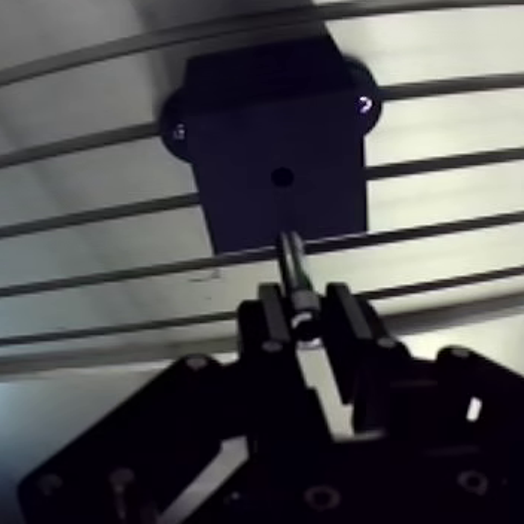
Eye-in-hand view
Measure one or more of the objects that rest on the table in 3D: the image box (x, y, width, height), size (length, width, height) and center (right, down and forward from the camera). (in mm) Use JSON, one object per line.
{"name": "black plastic part", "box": [161, 36, 219, 217], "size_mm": [96, 74, 72], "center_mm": [-1, -60, 268]}

